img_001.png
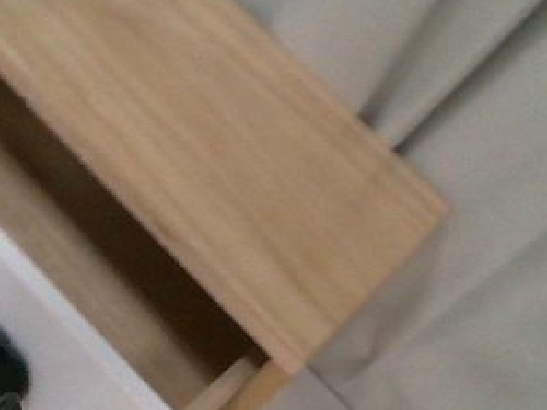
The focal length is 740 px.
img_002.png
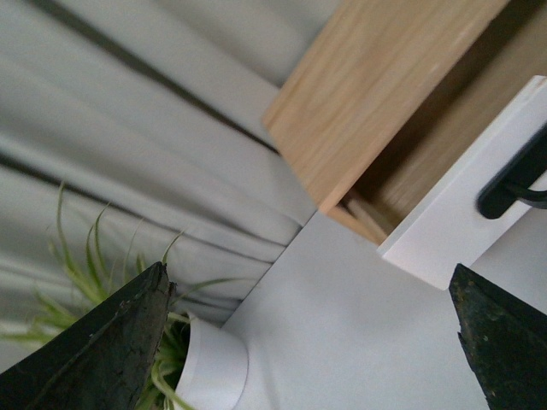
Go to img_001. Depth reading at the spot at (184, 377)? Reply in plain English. The depth is 13.5 inches.
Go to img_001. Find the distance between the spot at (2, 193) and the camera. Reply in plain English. Close to 14.6 inches.
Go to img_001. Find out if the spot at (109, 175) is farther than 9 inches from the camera yes
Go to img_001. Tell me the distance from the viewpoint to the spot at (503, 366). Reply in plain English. Roughly 21.5 inches.
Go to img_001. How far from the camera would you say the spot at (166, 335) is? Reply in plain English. Its depth is about 14.2 inches.
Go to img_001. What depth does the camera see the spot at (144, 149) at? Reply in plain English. Depth: 12.6 inches.
